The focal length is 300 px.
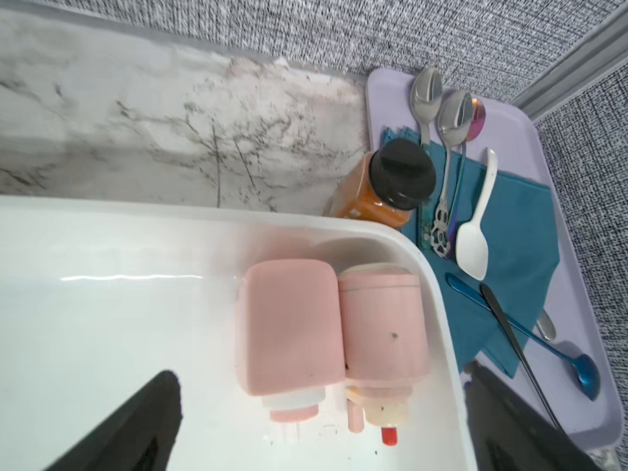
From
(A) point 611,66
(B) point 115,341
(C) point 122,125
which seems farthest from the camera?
(A) point 611,66

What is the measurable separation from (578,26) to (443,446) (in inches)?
18.61

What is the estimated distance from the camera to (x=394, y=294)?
170mm

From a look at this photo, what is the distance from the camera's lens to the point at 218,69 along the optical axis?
28.8cm

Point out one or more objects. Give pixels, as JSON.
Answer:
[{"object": "white box", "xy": [184, 213]}]

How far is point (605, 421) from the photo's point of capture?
1.007 ft

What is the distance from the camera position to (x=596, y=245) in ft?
1.26

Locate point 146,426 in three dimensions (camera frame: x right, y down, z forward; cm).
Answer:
(-4.5, 4.8, 8.3)

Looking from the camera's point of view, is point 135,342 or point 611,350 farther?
point 611,350

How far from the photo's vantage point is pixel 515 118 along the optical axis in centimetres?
41.8

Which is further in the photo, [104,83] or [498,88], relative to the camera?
[498,88]

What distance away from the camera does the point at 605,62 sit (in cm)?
36.1

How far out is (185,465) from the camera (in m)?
0.19

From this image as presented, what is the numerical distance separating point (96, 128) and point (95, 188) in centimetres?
4.9

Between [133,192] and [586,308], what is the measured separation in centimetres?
48.5

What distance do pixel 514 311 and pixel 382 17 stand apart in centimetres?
32.9

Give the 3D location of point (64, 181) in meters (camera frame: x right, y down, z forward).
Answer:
(-0.181, -0.037, 0.219)

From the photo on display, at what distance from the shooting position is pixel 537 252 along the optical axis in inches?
13.20
